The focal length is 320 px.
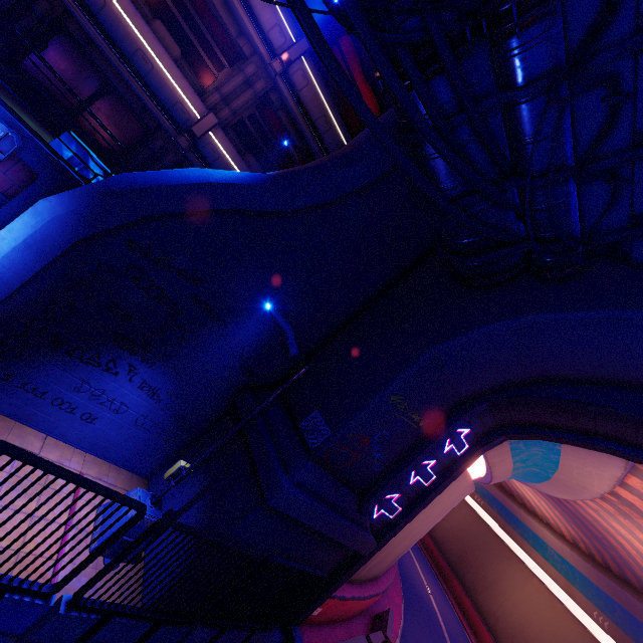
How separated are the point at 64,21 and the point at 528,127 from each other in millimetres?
14288

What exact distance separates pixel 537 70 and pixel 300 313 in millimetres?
6822

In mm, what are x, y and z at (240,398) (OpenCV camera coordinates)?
(-2297, 2183, 9133)

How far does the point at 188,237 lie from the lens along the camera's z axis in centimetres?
726

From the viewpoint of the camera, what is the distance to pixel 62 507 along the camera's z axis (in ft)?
22.3

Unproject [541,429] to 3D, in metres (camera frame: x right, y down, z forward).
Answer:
(6.48, 3.19, 9.49)

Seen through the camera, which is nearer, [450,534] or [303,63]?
[303,63]

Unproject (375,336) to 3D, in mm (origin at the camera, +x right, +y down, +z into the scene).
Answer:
(1497, 406, 8953)

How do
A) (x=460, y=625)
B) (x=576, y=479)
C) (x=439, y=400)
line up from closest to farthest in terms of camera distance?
(x=439, y=400) < (x=576, y=479) < (x=460, y=625)

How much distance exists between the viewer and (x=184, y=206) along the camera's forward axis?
6.70 meters

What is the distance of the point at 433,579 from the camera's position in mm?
31672

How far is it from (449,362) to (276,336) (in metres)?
4.66

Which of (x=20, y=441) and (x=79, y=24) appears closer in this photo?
(x=20, y=441)

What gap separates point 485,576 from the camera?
107 ft

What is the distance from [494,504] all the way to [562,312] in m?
40.1

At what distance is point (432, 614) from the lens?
2330 cm

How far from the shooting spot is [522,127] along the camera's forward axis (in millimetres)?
5301

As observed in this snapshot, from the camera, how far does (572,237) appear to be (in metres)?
6.45

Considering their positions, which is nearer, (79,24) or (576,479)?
(79,24)

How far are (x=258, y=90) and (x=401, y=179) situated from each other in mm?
8354

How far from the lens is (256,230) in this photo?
307 inches

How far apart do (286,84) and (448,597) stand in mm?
42848

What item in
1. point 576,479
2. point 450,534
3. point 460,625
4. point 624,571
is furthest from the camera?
point 450,534
